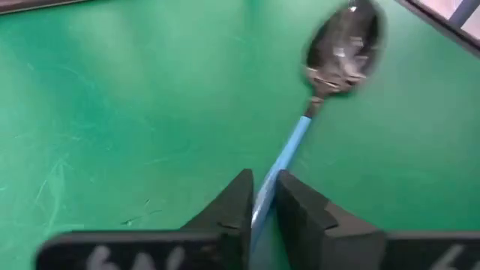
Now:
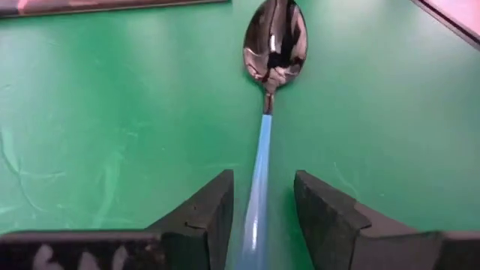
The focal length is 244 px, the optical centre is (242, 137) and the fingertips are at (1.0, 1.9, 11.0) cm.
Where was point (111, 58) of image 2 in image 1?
[46, 59]
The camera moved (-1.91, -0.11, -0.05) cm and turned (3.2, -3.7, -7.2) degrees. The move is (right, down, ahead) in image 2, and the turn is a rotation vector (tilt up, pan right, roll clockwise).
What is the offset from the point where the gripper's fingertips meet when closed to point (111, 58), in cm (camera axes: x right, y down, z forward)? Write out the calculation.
In image 1: (46, 59)
Lens distortion: small
Without the rotation = (46, 59) rotated by (-3.2, 3.7, 7.2) degrees = (83, 56)
Parallax in x = 83 - 111 = -28 px
Pixels from centre = 83 - 242 = -159 px
Depth = (focal length * move right - pixels from centre * move ahead) / parallax = (244 * (-1.91) - (-159) * (-0.05)) / (-28) = (-466.04 - 7.95) / (-28) = -473.99 / (-28) = 16.9 cm
Right of the camera = (x - centre x) * depth / focal length = (111 - 242) * 16.9 / 244 = -9.1 cm
Down from the camera = (y - centre y) * depth / focal length = (58 - 137) * 16.9 / 244 = -5.5 cm
Offset = (right, down, depth) - fingertips = (-9.1, -5.5, 16.9) - (1.0, 1.9, 11.0) = (-10.1, -7.4, 5.9) cm
Between the fingers? no
